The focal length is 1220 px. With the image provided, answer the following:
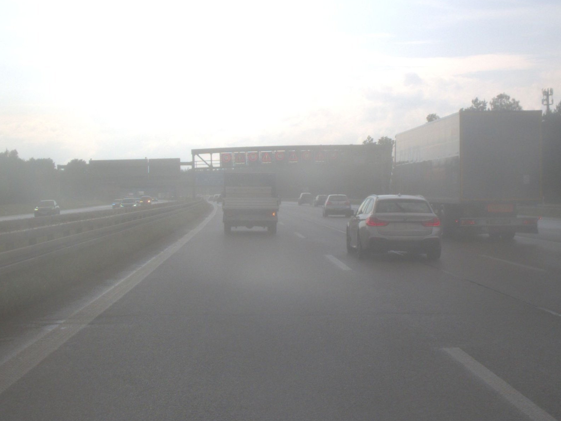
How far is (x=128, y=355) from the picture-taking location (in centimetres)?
1062

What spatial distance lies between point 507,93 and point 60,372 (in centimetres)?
2812

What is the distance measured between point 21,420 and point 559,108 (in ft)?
99.0

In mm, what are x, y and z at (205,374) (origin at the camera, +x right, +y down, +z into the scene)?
(-594, 1290, 9624)

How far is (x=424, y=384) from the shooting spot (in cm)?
908

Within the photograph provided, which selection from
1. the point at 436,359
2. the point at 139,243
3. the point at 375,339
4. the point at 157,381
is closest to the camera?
the point at 157,381

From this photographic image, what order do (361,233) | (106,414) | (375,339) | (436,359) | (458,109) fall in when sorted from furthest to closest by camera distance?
(458,109) > (361,233) > (375,339) > (436,359) > (106,414)

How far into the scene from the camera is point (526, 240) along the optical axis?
36.2 meters

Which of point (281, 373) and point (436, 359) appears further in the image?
point (436, 359)

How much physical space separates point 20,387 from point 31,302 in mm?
6477

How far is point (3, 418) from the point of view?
7707 millimetres

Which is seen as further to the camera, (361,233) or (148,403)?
(361,233)

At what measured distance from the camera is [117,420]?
304 inches

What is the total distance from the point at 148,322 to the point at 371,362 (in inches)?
146

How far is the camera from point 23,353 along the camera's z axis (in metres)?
10.7

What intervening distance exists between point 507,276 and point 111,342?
84.4 feet

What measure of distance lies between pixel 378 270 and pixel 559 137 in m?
12.8

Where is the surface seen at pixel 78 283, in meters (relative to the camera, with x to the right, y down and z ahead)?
(-3.10, 1.11, 18.64)

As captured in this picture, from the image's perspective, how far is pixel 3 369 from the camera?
32.3 feet

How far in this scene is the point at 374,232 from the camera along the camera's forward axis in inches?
1005

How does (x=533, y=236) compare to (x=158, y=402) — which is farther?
(x=533, y=236)

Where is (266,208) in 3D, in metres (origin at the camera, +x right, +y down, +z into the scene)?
(-0.54, -0.07, 45.82)

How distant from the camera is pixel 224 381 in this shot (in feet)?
30.3
